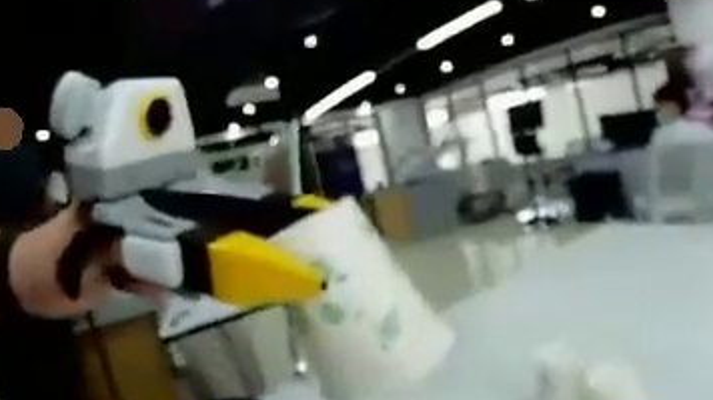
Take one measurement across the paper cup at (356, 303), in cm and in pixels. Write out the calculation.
True span ~ 8.6 cm
Edge pixels: (310, 216), (401, 389)
Span in pixels = sqrt((401 - 310)**2 + (389 - 216)**2) = 195 px
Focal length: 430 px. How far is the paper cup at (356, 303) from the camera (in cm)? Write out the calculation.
Distance = focal length * true span / span in pixels = 430 * 8.6 / 195 = 19.0 cm
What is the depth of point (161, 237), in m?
0.170
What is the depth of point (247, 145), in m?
6.048
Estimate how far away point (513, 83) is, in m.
5.719
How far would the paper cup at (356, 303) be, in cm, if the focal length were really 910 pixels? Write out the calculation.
Distance = focal length * true span / span in pixels = 910 * 8.6 / 195 = 40.1 cm
